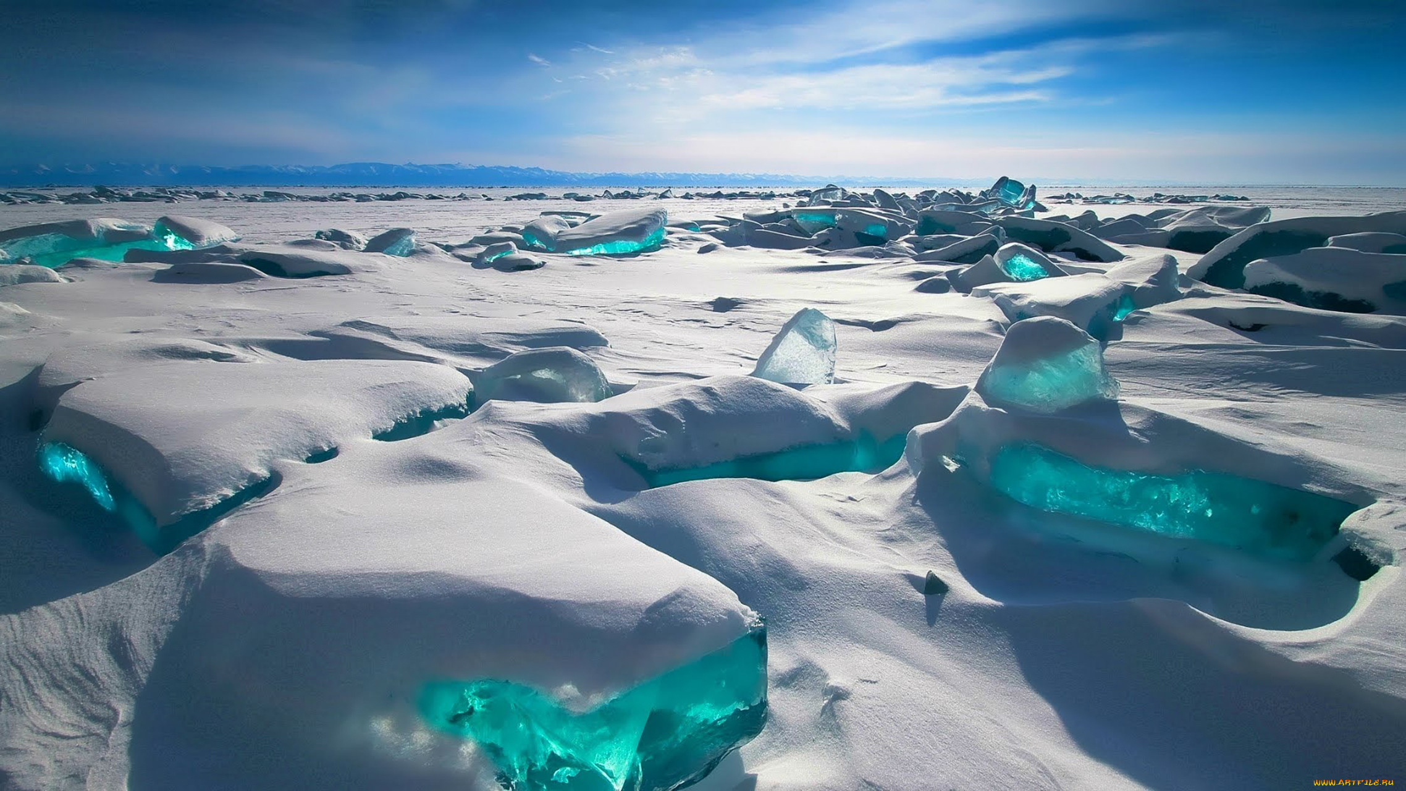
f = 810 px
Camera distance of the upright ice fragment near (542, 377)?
approx. 243 cm

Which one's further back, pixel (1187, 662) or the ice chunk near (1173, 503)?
the ice chunk near (1173, 503)

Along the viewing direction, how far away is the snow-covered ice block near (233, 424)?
approx. 180 cm

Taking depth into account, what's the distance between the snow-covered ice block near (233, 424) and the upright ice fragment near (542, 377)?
approx. 85 cm

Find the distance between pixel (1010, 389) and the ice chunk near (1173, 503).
approx. 44 cm

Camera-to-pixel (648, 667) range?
approx. 119 cm

